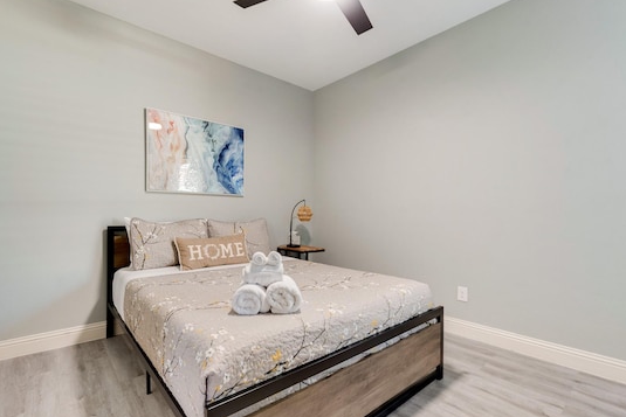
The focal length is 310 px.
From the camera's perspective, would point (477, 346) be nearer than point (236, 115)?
Yes

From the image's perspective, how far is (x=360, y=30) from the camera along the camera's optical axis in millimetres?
2253

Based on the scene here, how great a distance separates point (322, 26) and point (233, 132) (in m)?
1.38

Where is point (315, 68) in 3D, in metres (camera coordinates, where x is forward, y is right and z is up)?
(3.64, 0.01, 1.64)

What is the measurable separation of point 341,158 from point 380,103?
0.80m

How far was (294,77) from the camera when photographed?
3881mm

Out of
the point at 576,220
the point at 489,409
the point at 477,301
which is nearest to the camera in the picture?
the point at 489,409

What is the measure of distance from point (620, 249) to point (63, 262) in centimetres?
402

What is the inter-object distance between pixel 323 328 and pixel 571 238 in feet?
6.69

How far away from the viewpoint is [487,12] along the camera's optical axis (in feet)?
8.90

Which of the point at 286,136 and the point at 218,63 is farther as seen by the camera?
the point at 286,136

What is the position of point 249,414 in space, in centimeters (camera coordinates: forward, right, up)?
(107, -23, -74)

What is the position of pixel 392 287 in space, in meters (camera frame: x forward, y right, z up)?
(1.87, 0.47, -0.48)

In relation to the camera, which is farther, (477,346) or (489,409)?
(477,346)

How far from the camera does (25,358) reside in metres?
2.11

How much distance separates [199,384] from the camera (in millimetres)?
1022

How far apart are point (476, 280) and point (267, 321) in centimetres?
217

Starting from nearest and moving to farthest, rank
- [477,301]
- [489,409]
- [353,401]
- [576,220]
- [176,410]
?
[176,410] < [353,401] < [489,409] < [576,220] < [477,301]

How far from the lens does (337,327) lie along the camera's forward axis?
4.64ft

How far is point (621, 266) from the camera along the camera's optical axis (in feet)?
6.93

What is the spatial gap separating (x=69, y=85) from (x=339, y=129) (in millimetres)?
2782

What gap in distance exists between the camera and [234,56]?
3.32 metres

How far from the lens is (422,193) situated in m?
3.08
